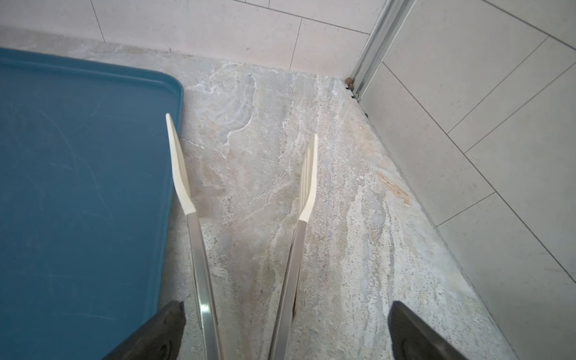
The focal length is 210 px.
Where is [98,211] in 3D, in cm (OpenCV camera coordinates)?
(-15.2, 2.4, 16.1)

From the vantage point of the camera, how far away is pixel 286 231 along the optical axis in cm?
20.4

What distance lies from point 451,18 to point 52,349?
1.695 ft

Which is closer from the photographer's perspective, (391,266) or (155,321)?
(155,321)

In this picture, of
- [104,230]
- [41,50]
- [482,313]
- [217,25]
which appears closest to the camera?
[104,230]

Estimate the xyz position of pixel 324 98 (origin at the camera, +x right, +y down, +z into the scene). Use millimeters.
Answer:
(62, -133, 382)

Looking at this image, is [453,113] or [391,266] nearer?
[391,266]

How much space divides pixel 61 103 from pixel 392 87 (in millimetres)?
480

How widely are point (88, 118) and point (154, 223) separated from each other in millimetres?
138

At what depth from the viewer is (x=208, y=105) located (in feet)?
0.932

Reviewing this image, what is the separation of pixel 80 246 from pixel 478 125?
0.438 m

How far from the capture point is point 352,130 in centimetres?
34.4

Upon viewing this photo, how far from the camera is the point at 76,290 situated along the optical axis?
0.421 feet

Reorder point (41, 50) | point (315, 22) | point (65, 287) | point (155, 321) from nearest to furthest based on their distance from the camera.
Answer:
1. point (155, 321)
2. point (65, 287)
3. point (41, 50)
4. point (315, 22)

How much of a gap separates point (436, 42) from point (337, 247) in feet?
1.102

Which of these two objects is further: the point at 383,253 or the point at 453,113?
the point at 453,113

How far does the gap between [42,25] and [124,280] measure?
396 millimetres

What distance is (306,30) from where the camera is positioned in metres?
0.394

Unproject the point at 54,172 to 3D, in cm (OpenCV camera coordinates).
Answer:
(-19.7, -0.6, 17.0)

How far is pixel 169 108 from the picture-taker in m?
0.251

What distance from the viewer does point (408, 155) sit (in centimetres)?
37.8

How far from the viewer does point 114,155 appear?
0.194 m

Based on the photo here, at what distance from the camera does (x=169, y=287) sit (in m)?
0.148
